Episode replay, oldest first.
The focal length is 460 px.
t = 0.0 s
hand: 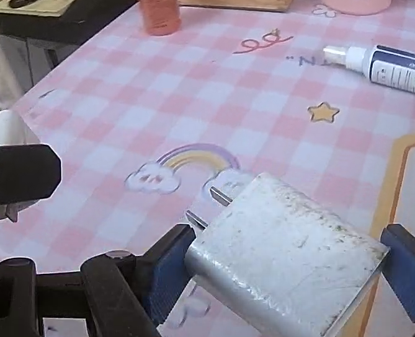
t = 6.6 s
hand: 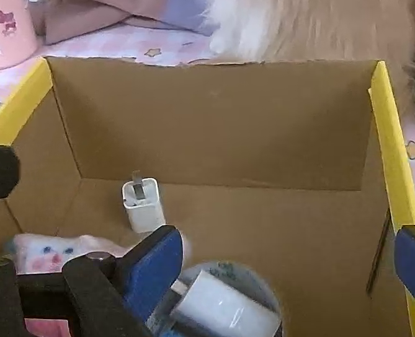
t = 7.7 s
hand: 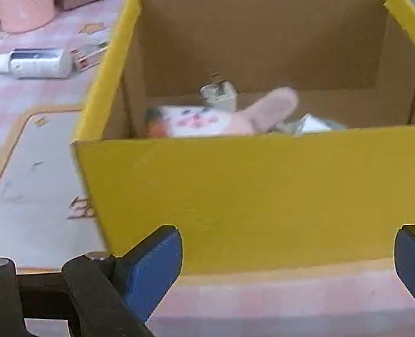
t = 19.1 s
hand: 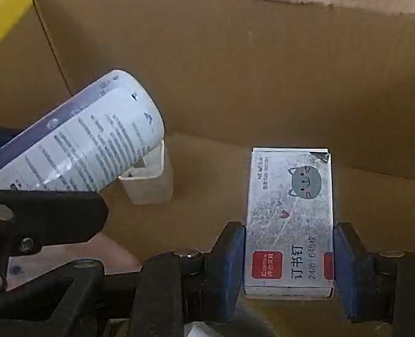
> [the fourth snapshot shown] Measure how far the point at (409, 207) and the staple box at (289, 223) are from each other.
12.8 cm
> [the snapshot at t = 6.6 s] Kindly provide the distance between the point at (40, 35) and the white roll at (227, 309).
52.5 cm
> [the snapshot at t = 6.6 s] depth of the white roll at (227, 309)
23.1 cm
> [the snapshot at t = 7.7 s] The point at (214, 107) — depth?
40.8 cm
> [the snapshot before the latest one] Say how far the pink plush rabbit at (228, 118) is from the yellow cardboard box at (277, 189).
8.5 cm
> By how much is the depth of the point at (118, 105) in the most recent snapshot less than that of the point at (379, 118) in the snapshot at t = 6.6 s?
10.0 cm
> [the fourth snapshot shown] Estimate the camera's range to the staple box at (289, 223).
14.8 cm
